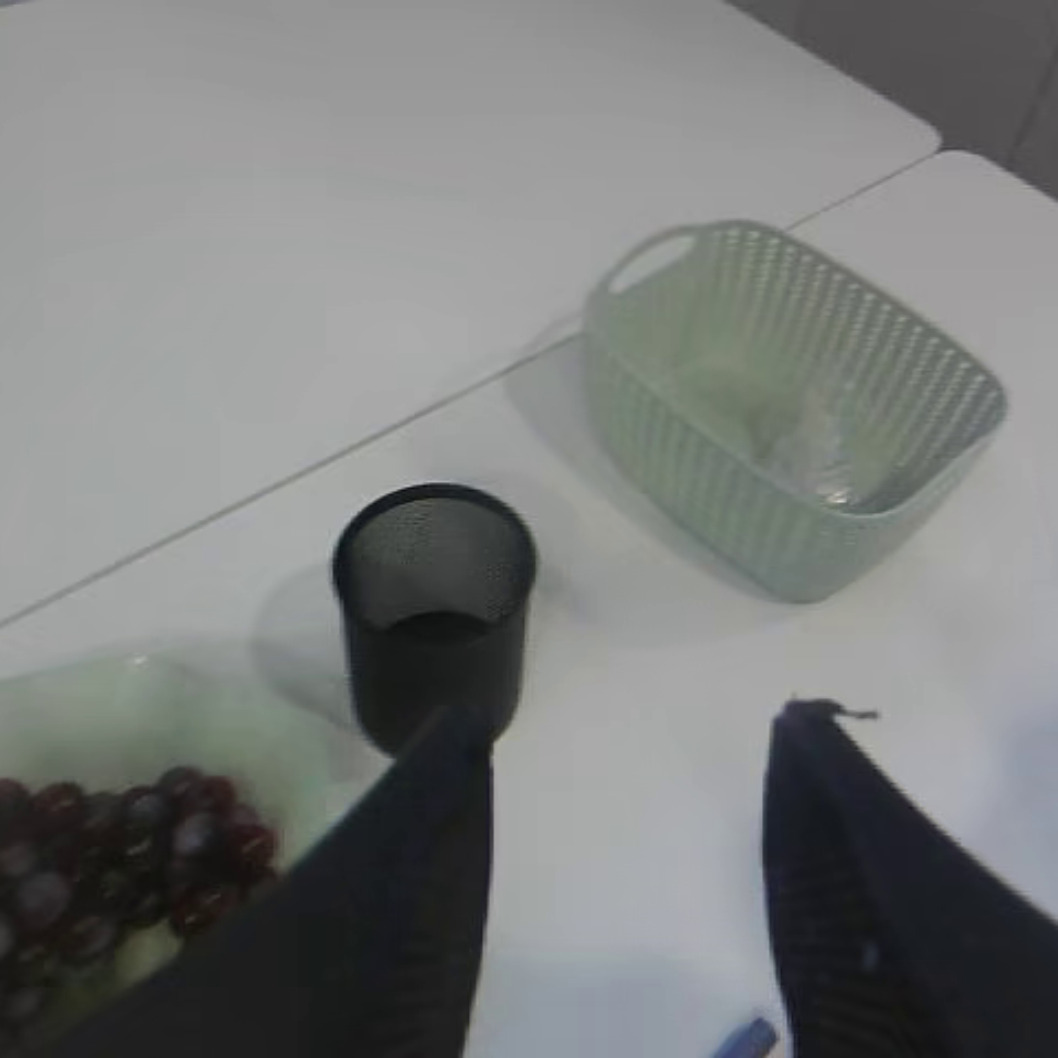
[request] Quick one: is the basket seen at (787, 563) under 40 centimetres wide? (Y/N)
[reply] Y
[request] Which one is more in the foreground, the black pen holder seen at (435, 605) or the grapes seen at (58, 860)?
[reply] the grapes
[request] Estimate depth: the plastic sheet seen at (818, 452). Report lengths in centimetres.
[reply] about 61.8 centimetres
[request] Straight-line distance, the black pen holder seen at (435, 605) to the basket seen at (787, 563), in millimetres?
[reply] about 176 millimetres
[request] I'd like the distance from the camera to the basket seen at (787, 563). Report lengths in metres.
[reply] about 0.542 metres
